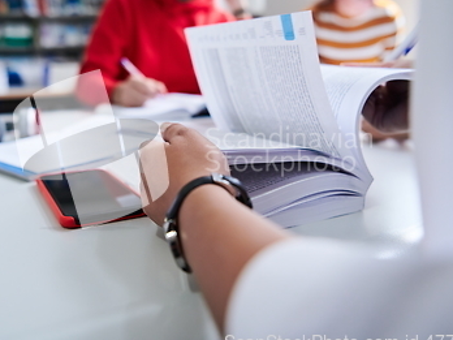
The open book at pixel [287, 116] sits 59 centimeters from the camera.
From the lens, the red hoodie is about 178 centimeters away.
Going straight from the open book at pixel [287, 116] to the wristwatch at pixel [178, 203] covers 20 centimeters.
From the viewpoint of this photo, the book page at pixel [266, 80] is 59 centimeters away.
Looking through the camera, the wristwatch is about 45 centimeters away.
